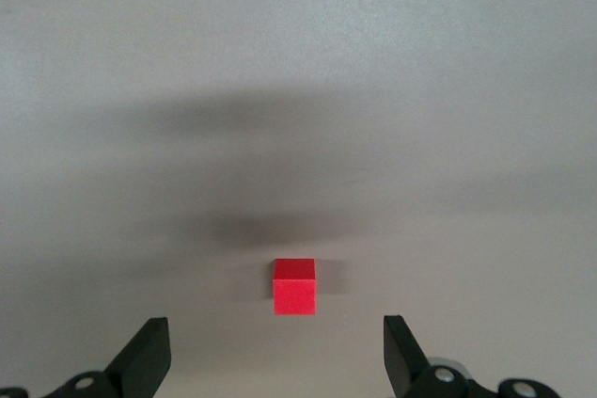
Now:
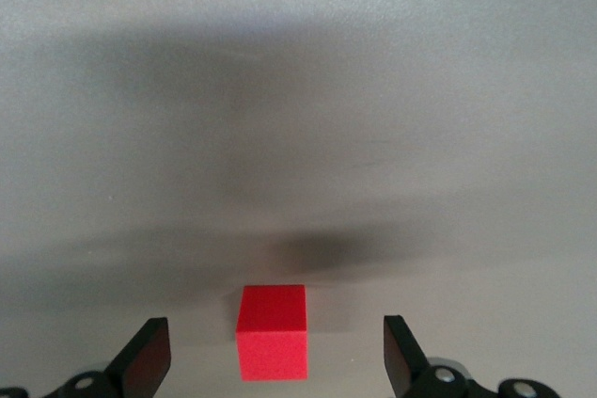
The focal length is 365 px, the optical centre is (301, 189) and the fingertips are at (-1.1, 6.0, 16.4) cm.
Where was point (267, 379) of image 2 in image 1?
[290, 314]
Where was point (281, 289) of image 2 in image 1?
[298, 261]
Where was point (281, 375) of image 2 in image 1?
[299, 312]
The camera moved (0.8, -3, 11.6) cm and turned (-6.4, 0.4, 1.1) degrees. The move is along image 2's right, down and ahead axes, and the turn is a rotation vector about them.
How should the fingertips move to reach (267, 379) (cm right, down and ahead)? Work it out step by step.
In image 1: (290, 314)
Lens distortion: small
With the camera's turn undone = (290, 314) rotated by (6.4, -0.4, -1.1) degrees = (290, 270)
Parallax in y = 270 − 379 = -109 px
Pixels from centre = 270 − 189 = 81 px
Depth = (focal length × move down − pixels from centre × move ahead) / parallax = (365 × (-3) − 81 × 11.6) / (-109) = (-1095 − 939.6) / (-109) = -2034.6 / (-109) = 18.7 cm
Right of the camera = (x − centre x) × depth / focal length = (267 − 301) × 18.7 / 365 = -1.7 cm
Down from the camera = (y − centre y) × depth / focal length = (379 − 189) × 18.7 / 365 = 9.7 cm
From the fingertips = (right, down, depth) − fingertips = (-1.7, 9.7, 18.7) − (-1.1, 6.0, 16.4) = (-0.6, 3.7, 2.3) cm
Between the fingers? no
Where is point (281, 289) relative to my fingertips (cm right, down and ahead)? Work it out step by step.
In image 1: (298, 261)
Lens distortion: small
With the camera's turn undone = (298, 261) rotated by (6.4, -0.4, -1.1) degrees = (296, 219)
Parallax in y = 219 − 289 = -70 px
Pixels from centre = 219 − 189 = 30 px
Depth = (focal length × move down − pixels from centre × move ahead) / parallax = (365 × (-3) − 30 × 11.6) / (-70) = (-1095 − 348) / (-70) = -1443 / (-70) = 20.6 cm
Right of the camera = (x − centre x) × depth / focal length = (281 − 301) × 20.6 / 365 = -1.1 cm
Down from the camera = (y − centre y) × depth / focal length = (289 − 189) × 20.6 / 365 = 5.6 cm
From the fingertips = (right, down, depth) − fingertips = (-1.1, 5.6, 20.6) − (-1.1, 6.0, 16.4) = (0.0, -0.4, 4.2) cm
Between the fingers? no
